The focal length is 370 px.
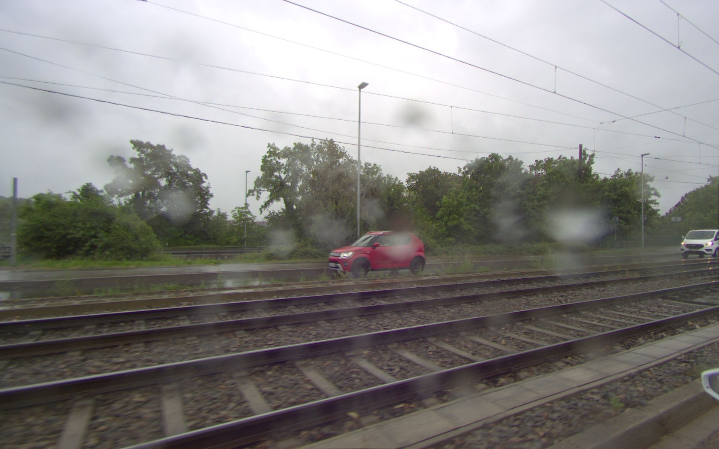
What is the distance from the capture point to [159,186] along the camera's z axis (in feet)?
105

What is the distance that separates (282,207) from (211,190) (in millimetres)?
14138

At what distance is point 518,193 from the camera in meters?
26.1

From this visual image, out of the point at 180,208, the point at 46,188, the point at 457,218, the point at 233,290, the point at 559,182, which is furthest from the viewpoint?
the point at 559,182

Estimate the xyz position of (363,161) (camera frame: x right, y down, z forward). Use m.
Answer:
(0.21, -10.12, 58.91)

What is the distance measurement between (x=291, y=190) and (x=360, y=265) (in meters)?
30.9

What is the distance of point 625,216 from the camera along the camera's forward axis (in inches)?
1542

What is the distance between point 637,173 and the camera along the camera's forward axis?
138 feet

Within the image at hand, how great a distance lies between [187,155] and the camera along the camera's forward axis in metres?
35.4

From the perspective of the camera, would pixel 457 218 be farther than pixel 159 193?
No

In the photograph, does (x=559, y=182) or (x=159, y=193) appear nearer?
(x=159, y=193)

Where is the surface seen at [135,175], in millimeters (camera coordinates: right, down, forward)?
(-19110, -4205, 31109)

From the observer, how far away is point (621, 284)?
10.4 metres

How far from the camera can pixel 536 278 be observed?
1185 cm

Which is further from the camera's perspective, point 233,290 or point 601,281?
point 601,281

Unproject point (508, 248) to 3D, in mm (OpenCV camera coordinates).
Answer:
(9642, 1345, 24254)

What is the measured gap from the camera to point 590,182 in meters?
39.8

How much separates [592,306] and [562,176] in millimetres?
37024

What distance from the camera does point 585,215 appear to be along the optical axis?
37.5 meters

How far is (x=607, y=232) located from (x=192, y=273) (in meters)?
43.8

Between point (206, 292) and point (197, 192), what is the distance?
97.7 feet

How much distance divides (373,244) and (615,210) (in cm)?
3765

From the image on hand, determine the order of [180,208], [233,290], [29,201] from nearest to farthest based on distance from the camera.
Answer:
1. [233,290]
2. [29,201]
3. [180,208]
